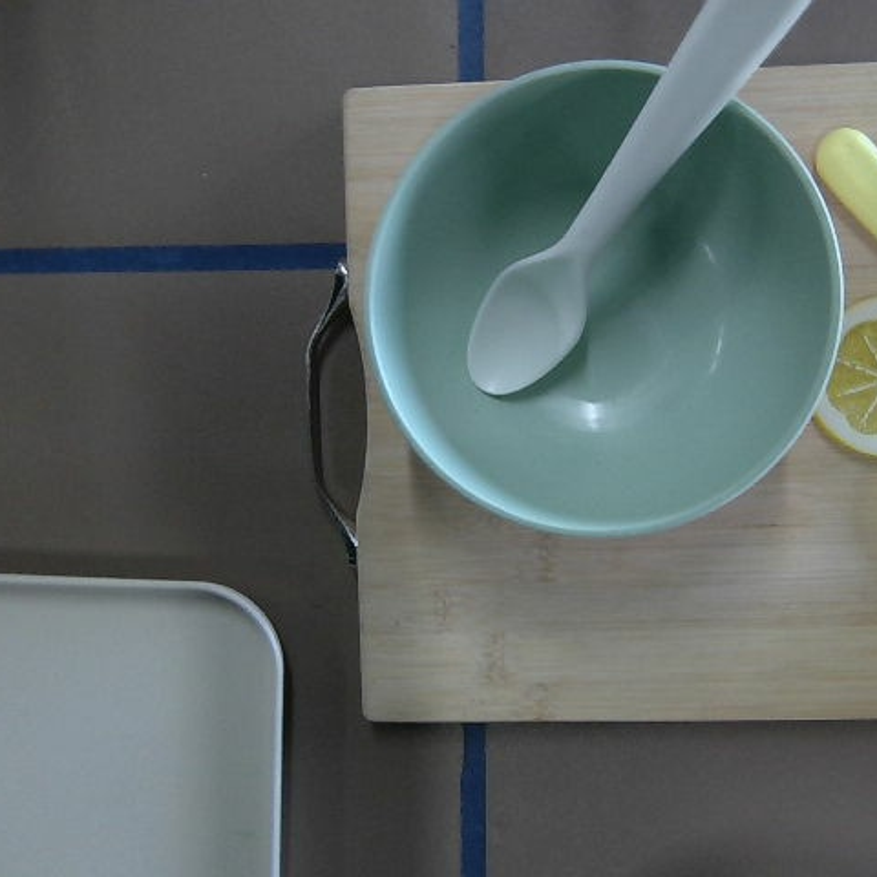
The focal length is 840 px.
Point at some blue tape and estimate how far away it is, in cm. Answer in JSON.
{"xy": [238, 256], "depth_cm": 33.5}
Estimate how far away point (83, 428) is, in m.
0.340
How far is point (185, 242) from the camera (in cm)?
33.6
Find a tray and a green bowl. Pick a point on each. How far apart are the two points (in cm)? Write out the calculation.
Tray: at (99, 713), depth: about 34.3 cm
Green bowl: at (693, 379), depth: about 28.2 cm
Offset in the image plane: about 26.3 cm
Depth offset = 34.3 - 28.2 = 6.1 cm
Distance = sqrt(offset in the image plane^2 + depth offset^2) = sqrt(26.3^2 + 6.1^2) = 27.0 cm
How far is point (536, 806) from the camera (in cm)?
33.5
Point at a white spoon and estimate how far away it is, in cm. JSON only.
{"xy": [530, 320], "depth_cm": 28.1}
